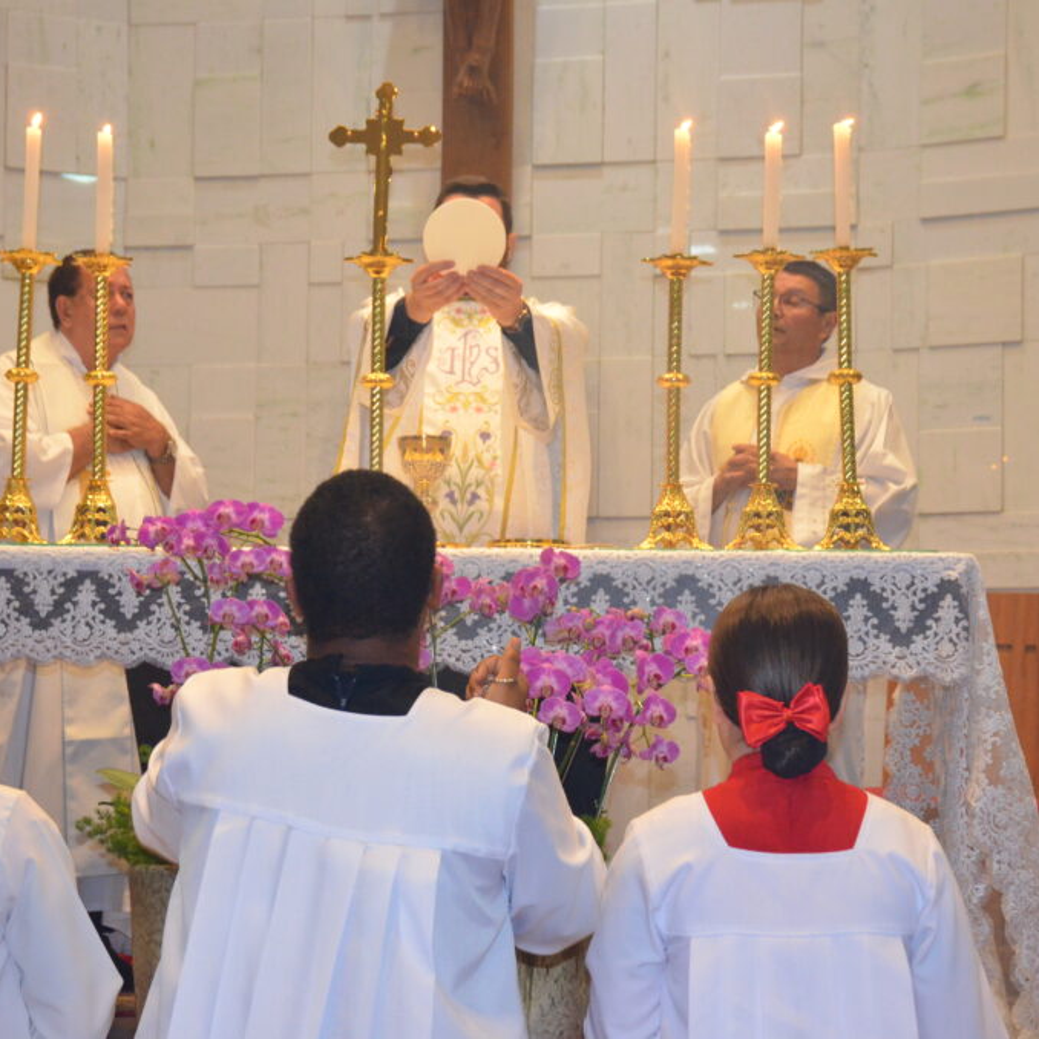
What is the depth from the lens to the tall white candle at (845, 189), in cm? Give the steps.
Opposite edges: (845, 117), (844, 246)
True span across the view ≈ 30.5 cm
Apparent span = √((845 − 844)² + (246 − 117)²) = 129 px
Focal length ≈ 1800 px
Depth = focal length × true span ÷ apparent span = 1800 × 30.5 ÷ 129 = 425.6 cm
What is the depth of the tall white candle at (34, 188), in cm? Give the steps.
Opposite edges: (36, 111), (29, 249)
True span across the view ≈ 34.4 cm
Apparent span = √((36 − 29)² + (249 − 111)²) = 138 px
Depth = focal length × true span ÷ apparent span = 1800 × 34.4 ÷ 138 = 448.7 cm
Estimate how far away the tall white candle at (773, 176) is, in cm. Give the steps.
Opposite edges: (774, 120), (769, 248)
True span across the view ≈ 30.5 cm
Apparent span = √((774 − 769)² + (248 − 120)²) = 128 px
Depth = focal length × true span ÷ apparent span = 1800 × 30.5 ÷ 128 = 428.9 cm
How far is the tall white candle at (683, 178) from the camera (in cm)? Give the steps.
Opposite edges: (683, 120), (679, 254)
True span across the view ≈ 32.5 cm
Apparent span = √((683 − 679)² + (254 − 120)²) = 134 px
Depth = focal length × true span ÷ apparent span = 1800 × 32.5 ÷ 134 = 436.6 cm
